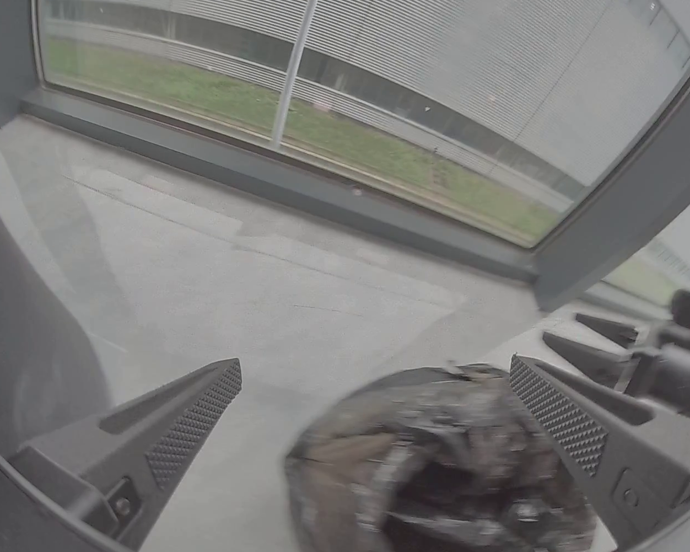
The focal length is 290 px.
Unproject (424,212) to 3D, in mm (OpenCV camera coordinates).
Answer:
(180, -141, 623)

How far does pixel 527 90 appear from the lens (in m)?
0.380

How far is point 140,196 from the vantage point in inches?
18.05

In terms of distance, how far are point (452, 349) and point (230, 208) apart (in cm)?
49.1

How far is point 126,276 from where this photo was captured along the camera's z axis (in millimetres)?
385

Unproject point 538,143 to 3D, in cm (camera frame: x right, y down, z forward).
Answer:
(39.1, -25.4, 45.7)

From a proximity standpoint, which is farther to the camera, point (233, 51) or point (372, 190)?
point (372, 190)

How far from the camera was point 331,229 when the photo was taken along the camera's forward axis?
570 mm

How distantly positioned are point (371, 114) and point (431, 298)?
0.375 meters

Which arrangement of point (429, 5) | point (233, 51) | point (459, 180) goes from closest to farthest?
point (429, 5), point (233, 51), point (459, 180)

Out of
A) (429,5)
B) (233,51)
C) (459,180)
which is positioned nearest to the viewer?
(429,5)

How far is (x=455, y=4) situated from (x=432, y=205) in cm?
41.3

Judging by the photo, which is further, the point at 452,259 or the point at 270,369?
the point at 452,259

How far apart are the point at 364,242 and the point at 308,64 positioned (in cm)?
35.6

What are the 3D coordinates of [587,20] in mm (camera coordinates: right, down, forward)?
(402, -404, 248)

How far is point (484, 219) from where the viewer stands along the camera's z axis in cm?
63.6

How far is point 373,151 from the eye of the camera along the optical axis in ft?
1.752

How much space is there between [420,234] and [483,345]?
0.858ft

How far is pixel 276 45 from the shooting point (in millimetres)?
384

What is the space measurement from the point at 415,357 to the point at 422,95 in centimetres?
46.0

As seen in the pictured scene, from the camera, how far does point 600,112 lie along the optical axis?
0.370 m

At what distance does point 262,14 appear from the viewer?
13.41 inches
